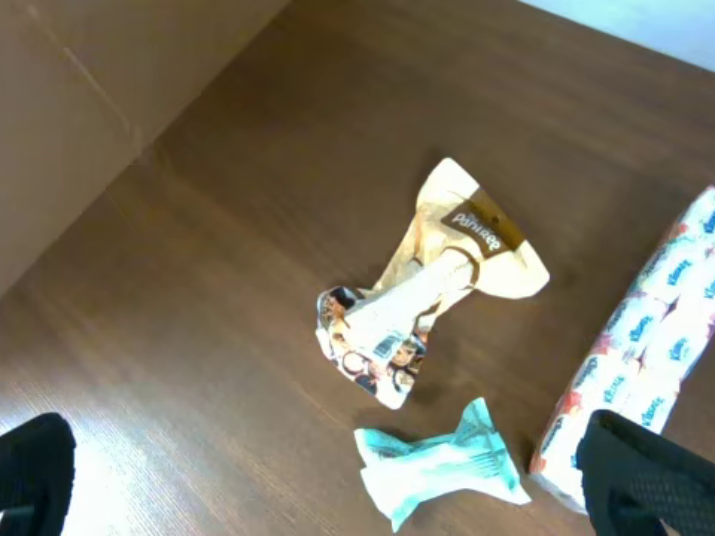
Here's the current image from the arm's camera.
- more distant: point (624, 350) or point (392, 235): point (392, 235)
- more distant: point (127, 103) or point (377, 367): point (127, 103)
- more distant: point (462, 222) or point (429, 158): point (429, 158)
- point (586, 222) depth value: 47.3 cm
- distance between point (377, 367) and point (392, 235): 14.6 cm
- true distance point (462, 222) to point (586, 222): 12.5 cm
